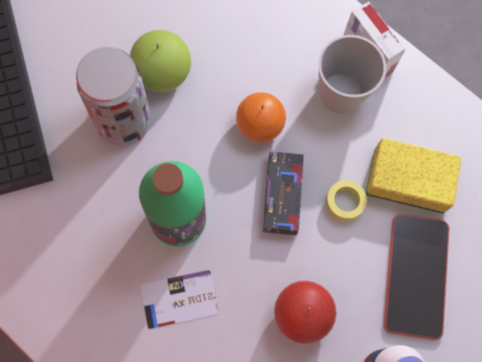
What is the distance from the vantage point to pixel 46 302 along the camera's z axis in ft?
2.719

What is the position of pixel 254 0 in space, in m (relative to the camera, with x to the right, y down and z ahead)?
(0.018, -0.246, 0.951)

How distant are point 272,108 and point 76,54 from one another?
0.910 ft

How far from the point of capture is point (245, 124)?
849mm

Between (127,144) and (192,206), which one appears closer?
(192,206)

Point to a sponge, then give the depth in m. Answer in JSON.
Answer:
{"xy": [413, 176], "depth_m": 0.846}

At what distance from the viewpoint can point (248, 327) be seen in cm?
82.7

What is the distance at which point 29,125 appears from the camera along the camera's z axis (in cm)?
87.3

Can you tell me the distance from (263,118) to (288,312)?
23.2 centimetres

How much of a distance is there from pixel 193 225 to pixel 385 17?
1068mm

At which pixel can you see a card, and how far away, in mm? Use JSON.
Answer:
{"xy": [179, 299], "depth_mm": 833}

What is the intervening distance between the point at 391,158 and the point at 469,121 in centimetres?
13.8

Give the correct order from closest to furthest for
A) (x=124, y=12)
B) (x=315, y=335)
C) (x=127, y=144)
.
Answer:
(x=315, y=335)
(x=127, y=144)
(x=124, y=12)

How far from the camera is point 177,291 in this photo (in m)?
0.836

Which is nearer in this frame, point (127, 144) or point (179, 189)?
point (179, 189)

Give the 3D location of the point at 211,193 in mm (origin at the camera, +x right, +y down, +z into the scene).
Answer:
(-37, 16, 872)

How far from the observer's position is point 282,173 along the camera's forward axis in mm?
858

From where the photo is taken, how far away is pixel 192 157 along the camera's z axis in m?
0.885

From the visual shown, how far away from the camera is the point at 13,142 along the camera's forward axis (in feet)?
2.841
